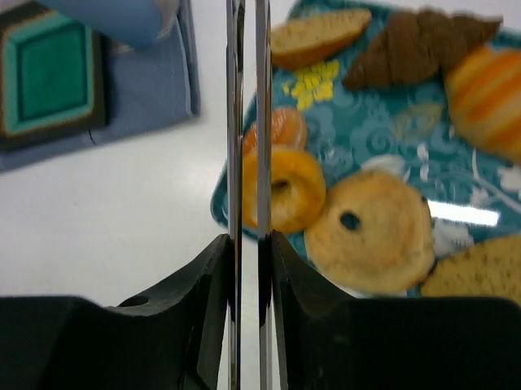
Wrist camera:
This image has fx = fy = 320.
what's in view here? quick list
bread-like items, teal patterned tray, green-and-black square object, blue-grey object, gripper
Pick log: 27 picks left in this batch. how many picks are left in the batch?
There are 27 picks left.
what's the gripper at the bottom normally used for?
grasping and moving objects
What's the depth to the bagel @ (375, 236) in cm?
Roughly 26.3 cm.
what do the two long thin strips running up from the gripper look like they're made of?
They look like shiny metal.
